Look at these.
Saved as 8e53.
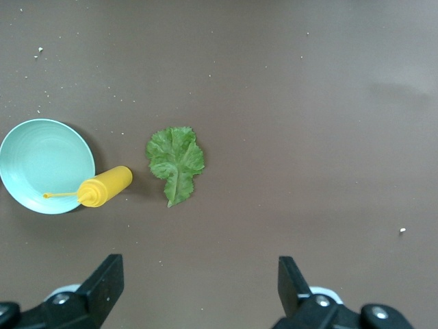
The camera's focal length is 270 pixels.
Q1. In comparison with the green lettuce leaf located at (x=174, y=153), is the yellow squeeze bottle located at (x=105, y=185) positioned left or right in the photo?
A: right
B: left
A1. B

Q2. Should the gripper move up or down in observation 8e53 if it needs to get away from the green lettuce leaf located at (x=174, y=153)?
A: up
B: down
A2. B

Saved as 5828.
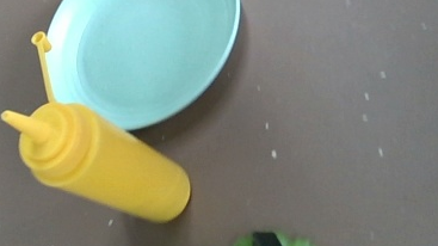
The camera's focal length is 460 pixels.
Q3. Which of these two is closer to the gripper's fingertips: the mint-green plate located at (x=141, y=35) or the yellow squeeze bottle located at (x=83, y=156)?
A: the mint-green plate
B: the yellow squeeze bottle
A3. B

